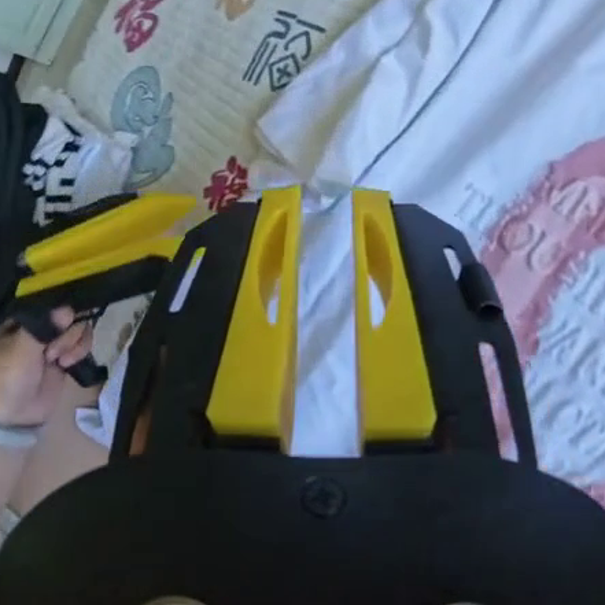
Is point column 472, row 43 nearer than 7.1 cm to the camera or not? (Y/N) N
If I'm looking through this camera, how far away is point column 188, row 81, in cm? Roughly 32.6 cm
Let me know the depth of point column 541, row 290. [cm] Roughly 17.3 cm
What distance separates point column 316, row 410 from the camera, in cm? Roughly 24.7 cm
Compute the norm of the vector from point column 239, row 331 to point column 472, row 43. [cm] Roughly 21.1 cm
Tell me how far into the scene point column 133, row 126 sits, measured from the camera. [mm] Roughly 380 mm
